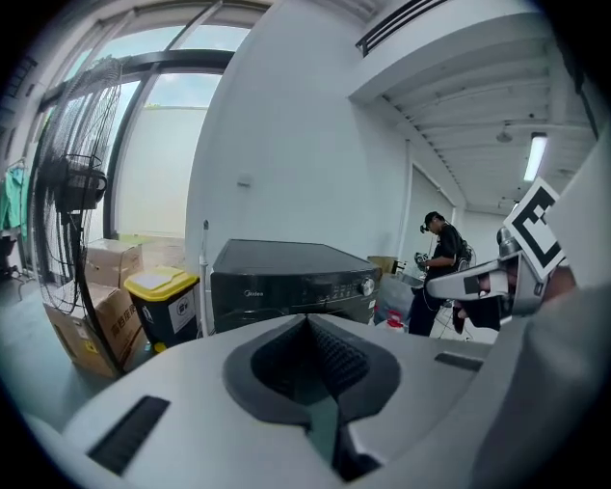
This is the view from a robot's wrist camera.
Operator: Of the spot at pixel <423, 249> and the spot at pixel <172, 276>, which lies nearer to the camera?
A. the spot at pixel <423, 249>
B. the spot at pixel <172, 276>
Robot: B. the spot at pixel <172, 276>
Operator: How far do you reckon the spot at pixel <423, 249> is from the machine at <284, 279>?
A. 5.08 meters
B. 2.98 meters
Robot: B. 2.98 meters
Operator: Depth check: is the spot at pixel <381, 192> in front of the machine at <284, 279> from the camera's point of view?
A. No
B. Yes
Robot: A. No
Operator: What's the distance to the spot at pixel <333, 150> from the camera position?
A. 0.64 meters
B. 1.15 meters
Robot: B. 1.15 meters
Operator: Depth to the spot at pixel <386, 135>, please.
A. 0.65 meters
B. 3.02 meters
C. 1.40 meters
Robot: C. 1.40 meters
Operator: From the camera, how far is the spot at pixel <257, 176>?
A. 0.95 meters
B. 1.78 meters
Robot: A. 0.95 meters
Operator: If I'm looking through this camera, how far away is the spot at pixel <411, 199>?
A. 1.85 meters
B. 3.22 meters
Robot: A. 1.85 meters
